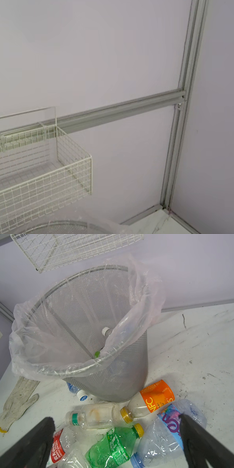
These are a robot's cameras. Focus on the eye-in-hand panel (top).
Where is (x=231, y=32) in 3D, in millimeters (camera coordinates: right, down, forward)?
(280, -192, 724)

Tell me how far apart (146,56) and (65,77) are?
24.1 cm

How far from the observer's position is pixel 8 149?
525 mm

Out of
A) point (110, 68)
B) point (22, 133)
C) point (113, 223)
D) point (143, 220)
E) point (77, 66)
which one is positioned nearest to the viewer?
point (113, 223)

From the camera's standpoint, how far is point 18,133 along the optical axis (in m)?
0.531

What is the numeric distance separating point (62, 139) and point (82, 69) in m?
0.157

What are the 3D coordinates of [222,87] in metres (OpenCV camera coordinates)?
(0.279, -0.070, 0.763)

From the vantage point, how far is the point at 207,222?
2.892ft

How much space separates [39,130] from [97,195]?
30.0cm

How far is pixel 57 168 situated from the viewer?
0.634 meters

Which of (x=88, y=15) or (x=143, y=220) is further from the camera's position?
(x=143, y=220)

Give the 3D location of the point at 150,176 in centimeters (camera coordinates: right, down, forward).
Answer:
(10.7, 19.1, 90.2)

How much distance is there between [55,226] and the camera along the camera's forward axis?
0.466 metres

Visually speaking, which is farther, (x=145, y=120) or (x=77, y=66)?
(x=145, y=120)

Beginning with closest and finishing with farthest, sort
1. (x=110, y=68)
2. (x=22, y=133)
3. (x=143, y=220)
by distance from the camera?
(x=22, y=133) < (x=110, y=68) < (x=143, y=220)

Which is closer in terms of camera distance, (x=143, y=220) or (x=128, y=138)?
(x=128, y=138)

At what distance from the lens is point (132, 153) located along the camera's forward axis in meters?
0.806

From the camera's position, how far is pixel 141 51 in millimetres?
699

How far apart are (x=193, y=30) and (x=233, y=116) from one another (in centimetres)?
24.2

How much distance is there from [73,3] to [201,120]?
49.7cm

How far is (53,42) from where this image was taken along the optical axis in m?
0.536

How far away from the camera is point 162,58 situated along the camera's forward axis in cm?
75.6

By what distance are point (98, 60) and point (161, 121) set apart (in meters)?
0.317
